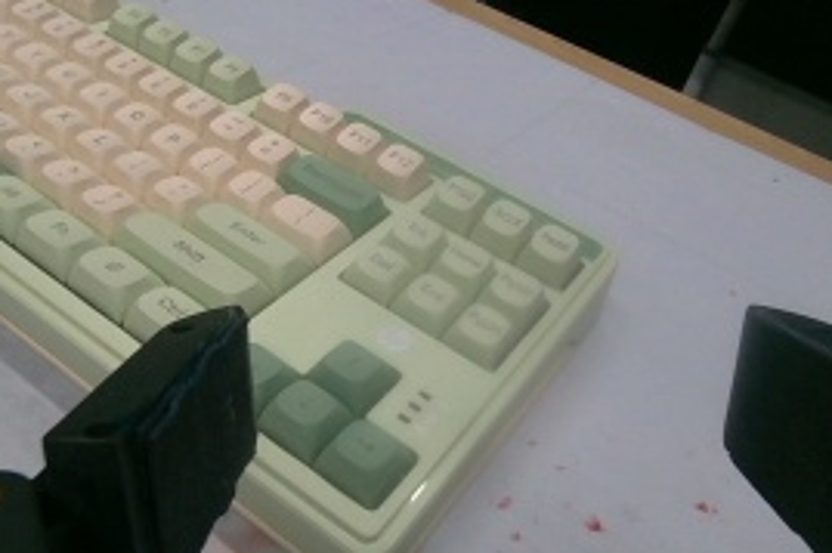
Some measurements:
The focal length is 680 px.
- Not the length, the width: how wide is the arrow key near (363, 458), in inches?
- Around 0.7 inches.
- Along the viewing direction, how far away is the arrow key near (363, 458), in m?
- Around 0.163 metres.
